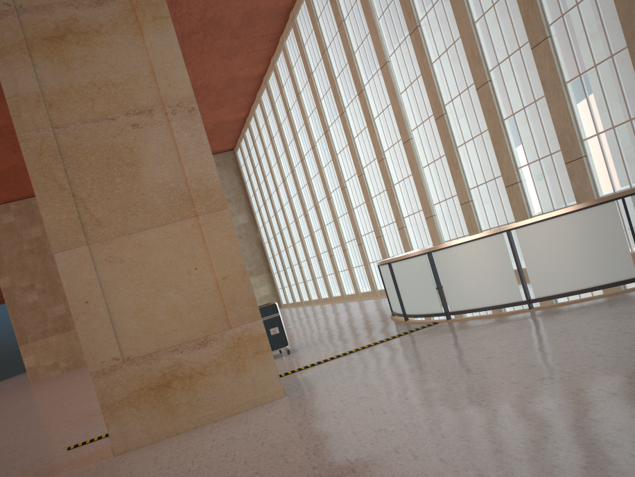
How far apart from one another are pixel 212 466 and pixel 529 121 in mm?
15735

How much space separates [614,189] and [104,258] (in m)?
13.4

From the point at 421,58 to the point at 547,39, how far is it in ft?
24.1

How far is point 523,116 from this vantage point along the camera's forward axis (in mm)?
19668

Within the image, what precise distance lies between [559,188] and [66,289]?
14.7m

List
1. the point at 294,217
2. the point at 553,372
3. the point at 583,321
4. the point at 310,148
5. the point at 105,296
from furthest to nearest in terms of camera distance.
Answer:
the point at 294,217
the point at 310,148
the point at 105,296
the point at 583,321
the point at 553,372

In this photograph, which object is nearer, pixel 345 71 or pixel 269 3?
pixel 345 71

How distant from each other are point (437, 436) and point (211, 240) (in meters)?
6.06

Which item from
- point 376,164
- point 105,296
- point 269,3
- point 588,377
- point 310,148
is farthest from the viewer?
point 310,148

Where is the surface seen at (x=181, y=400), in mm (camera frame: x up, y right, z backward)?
(-2778, -2334, -10417)

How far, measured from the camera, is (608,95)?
1621 cm

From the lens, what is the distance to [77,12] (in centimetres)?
1091

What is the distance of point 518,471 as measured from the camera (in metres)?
4.65

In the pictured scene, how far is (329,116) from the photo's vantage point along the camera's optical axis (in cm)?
3632

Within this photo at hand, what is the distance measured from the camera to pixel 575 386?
6.36 m

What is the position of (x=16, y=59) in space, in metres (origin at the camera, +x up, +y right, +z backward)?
(2.97, -5.03, -10.53)

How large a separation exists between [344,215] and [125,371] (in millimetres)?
28905

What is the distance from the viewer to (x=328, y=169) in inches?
1537

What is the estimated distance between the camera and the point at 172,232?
35.4 ft

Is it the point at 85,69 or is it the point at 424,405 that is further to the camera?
the point at 85,69

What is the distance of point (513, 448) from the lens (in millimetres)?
5152

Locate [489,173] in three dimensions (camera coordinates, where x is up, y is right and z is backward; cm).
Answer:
(232, 620, -2231)
